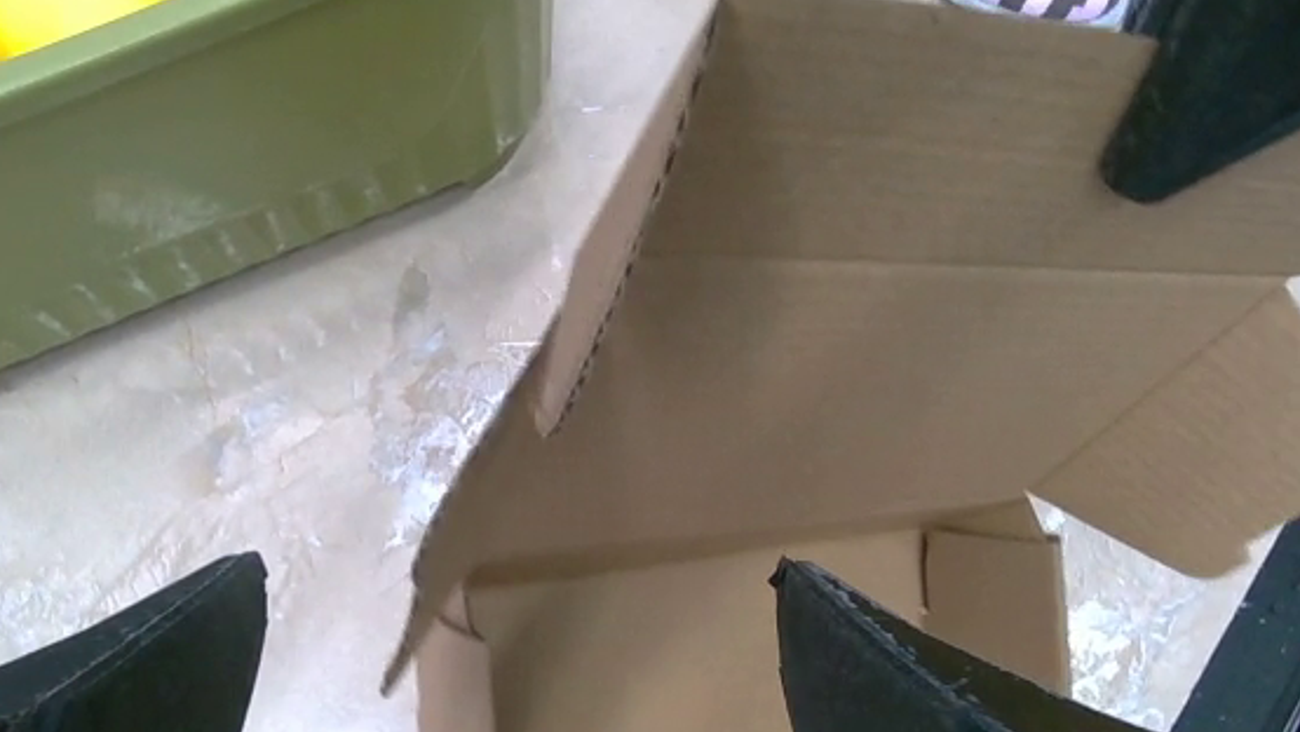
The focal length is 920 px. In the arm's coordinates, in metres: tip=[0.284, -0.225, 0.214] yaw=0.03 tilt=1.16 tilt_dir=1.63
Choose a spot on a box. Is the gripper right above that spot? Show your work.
Box: at (867, 313)
Going straight down, the gripper lands at: (562, 649)
Error right in the image ≈ 0.061 m
Error up in the image ≈ 0.046 m
Image right, in the arm's axes = (cos(yaw), sin(yaw)) = (cos(0.03), sin(0.03)) = (1.000, 0.030)
Image up, in the arm's axes = (-sin(yaw), cos(yaw)) = (-0.030, 1.000)
Move = error right * image right + error up * image up = 0.061 * (1.000, 0.030) + 0.046 * (-0.030, 1.000) = (0.060, 0.048) m
Goal = tip + move = (0.284, -0.225) + (0.060, 0.048) = (0.344, -0.177) m
Length of the move = sqrt(0.060^2 + 0.048^2) = 0.077 m
Lined up (within 0.02 m)? 0.077 >= 0.02, so no
